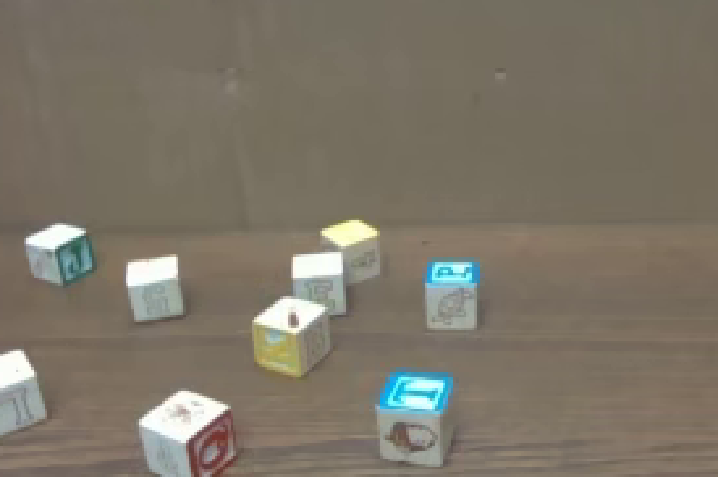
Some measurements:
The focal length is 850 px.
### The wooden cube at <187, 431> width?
About 0.044 m, judging by the image.

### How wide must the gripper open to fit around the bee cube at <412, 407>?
My estimate is 0.034 m.

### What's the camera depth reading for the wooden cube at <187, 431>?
Close to 0.377 m.

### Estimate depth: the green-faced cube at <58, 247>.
It's about 0.567 m away.

